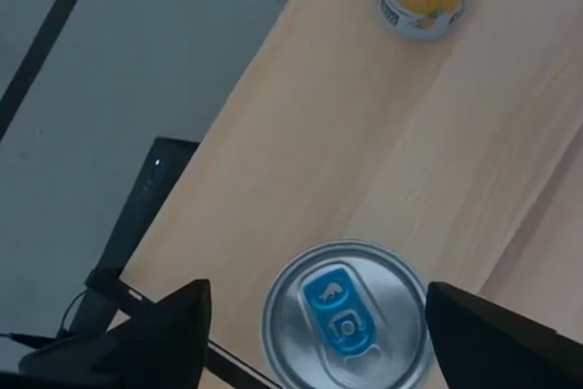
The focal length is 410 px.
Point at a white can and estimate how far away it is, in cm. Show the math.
Pixel: (421, 19)
Edges: (384, 20), (456, 20)
Size in the image = 456 - 384 = 72 px
True size ≈ 4.2 cm
Depth = focal length × true size / size in the image = 410 × 4.2 / 72 = 23.9 cm
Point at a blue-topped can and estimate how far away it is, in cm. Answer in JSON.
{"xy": [344, 331], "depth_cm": 12.0}
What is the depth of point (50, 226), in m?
1.30
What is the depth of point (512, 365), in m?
0.07
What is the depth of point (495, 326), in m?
0.08
